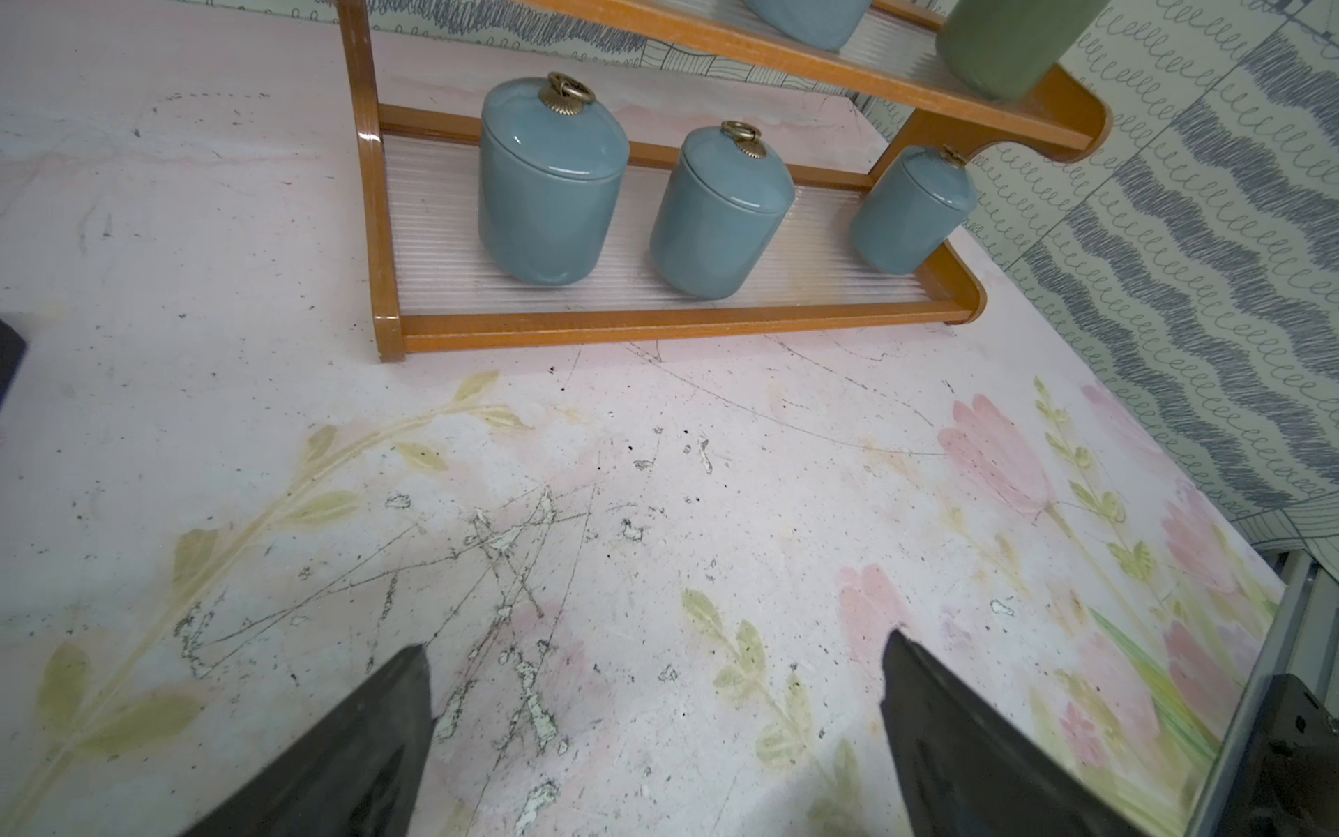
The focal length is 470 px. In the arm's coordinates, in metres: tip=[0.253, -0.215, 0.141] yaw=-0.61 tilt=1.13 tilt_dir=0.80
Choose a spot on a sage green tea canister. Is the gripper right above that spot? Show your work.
Sage green tea canister: pixel (1001, 42)
Where the gripper would land: (560, 725)
Offset right in the picture ≈ 0.207 m
Offset up in the picture ≈ 0.329 m
Picture right, in the arm's axes = (cos(yaw), sin(yaw)) = (cos(-0.61), sin(-0.61)) = (0.820, -0.573)
Picture up, in the arm's axes = (-sin(yaw), cos(yaw)) = (0.573, 0.820)
Move = offset right × picture right + offset up × picture up = 0.207 × (0.820, -0.573) + 0.329 × (0.573, 0.820) = (0.358, 0.151) m
Target = tip + move = (0.253, -0.215) + (0.358, 0.151) = (0.611, -0.064) m
Length of the move = √(0.358² + 0.151²) = 0.389 m
Lined up (within 0.02 m)? 0.389 ≥ 0.02, so no
